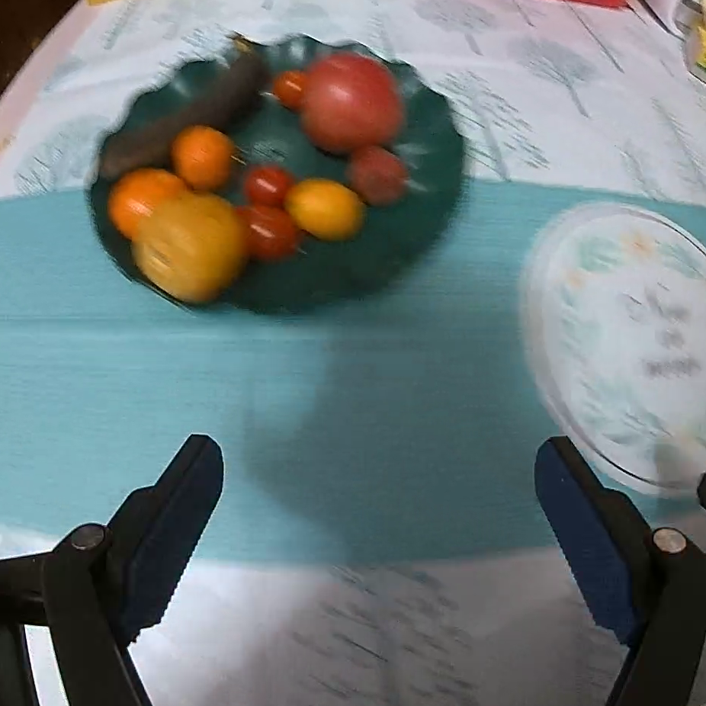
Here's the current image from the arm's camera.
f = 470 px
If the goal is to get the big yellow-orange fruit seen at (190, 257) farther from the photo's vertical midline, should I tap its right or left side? Right
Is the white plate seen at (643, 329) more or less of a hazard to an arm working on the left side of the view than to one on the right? Less
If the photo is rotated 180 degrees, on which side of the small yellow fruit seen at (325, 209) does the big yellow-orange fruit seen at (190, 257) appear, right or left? Right
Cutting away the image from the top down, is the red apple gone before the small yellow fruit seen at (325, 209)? Yes
